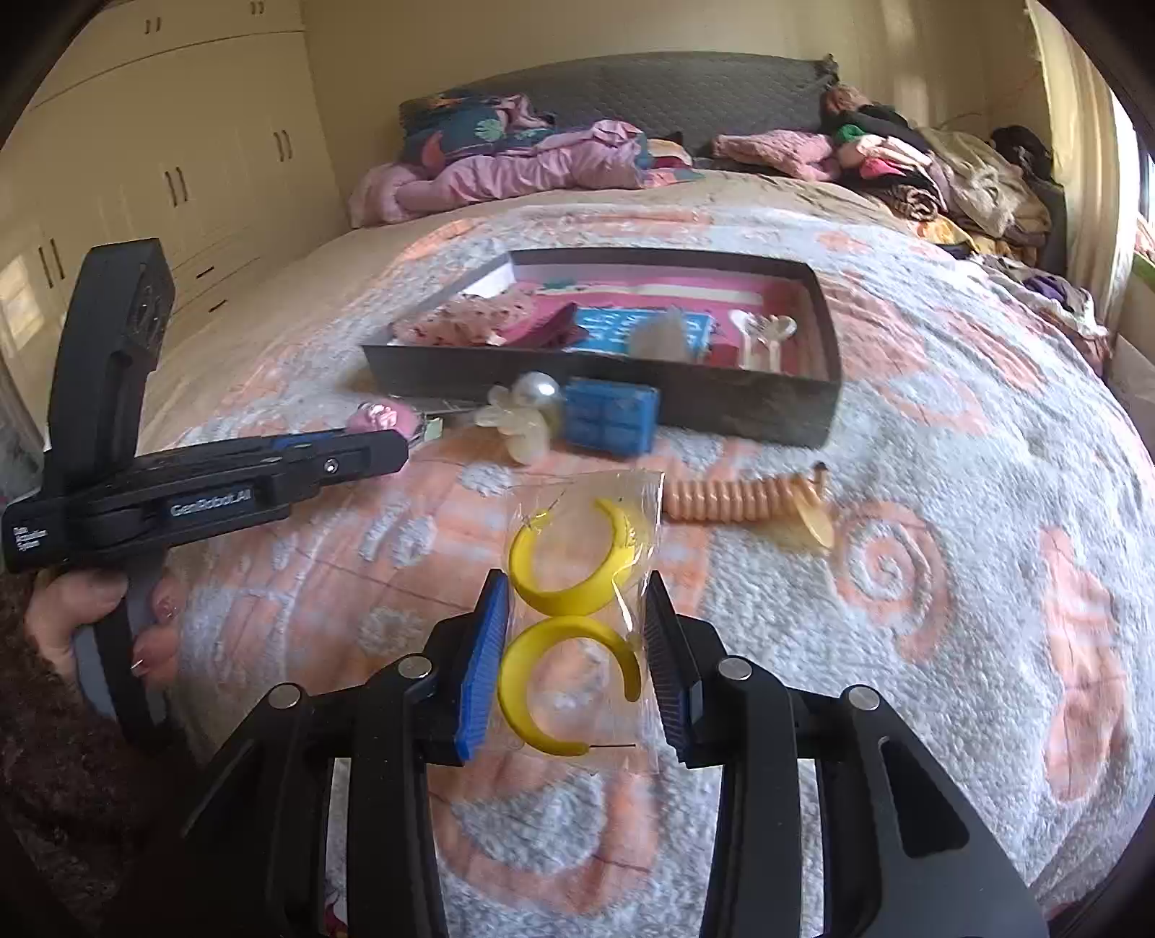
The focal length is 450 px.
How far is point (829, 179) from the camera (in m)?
1.155
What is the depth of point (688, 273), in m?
0.371
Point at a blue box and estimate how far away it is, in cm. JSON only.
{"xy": [607, 415], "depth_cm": 20.2}
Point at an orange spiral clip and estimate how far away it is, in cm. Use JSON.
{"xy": [792, 496], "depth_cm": 16.6}
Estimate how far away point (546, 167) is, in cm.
112.4
